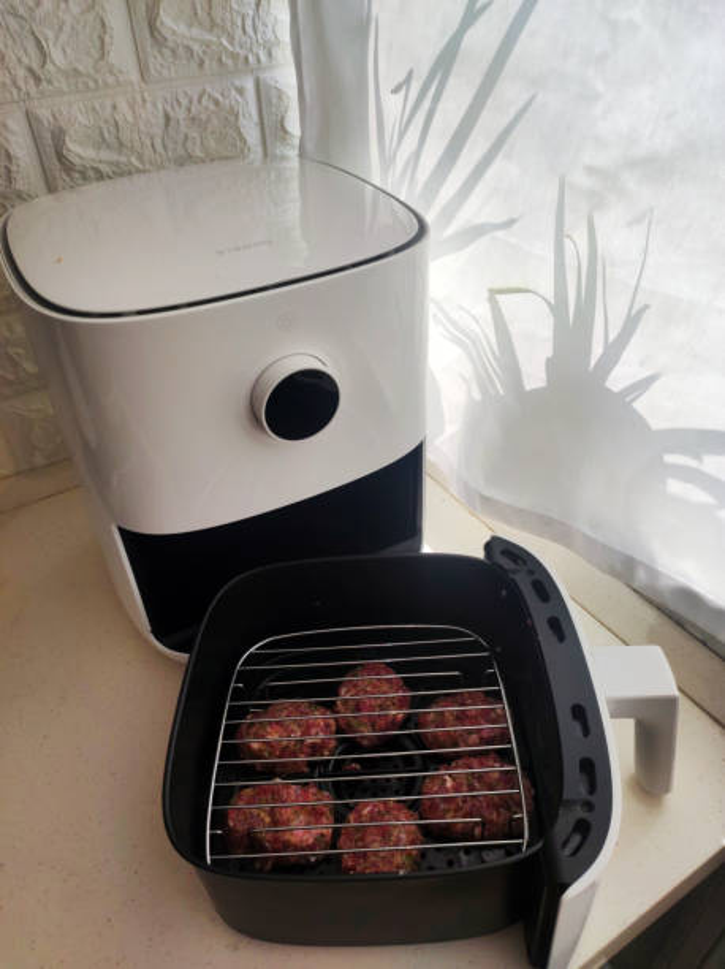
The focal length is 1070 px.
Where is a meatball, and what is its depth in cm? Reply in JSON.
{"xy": [475, 803], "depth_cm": 62.2}
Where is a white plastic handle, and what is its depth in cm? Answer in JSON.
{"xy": [643, 703], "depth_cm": 61.6}
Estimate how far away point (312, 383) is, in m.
0.62
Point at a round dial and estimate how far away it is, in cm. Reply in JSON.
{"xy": [295, 398], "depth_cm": 61.9}
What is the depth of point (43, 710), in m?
0.75
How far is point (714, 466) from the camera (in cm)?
62.5
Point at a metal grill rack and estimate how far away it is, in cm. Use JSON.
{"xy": [383, 763], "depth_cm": 67.8}
